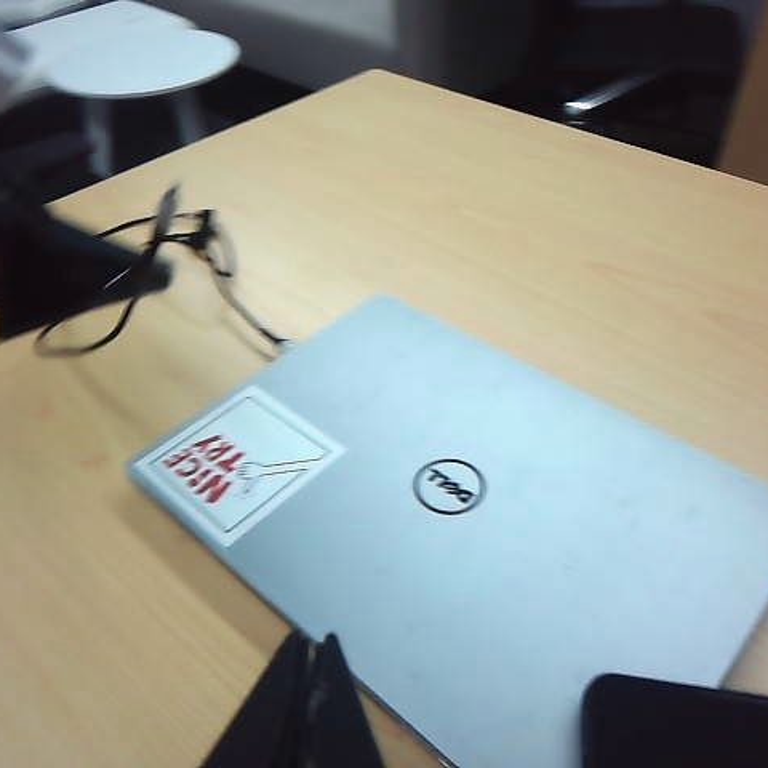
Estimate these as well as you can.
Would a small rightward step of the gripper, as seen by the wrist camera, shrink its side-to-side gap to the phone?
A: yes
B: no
A
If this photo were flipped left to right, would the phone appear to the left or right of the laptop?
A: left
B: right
A
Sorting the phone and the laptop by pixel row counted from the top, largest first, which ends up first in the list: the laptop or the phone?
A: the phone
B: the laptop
A
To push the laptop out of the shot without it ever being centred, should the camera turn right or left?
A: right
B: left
B
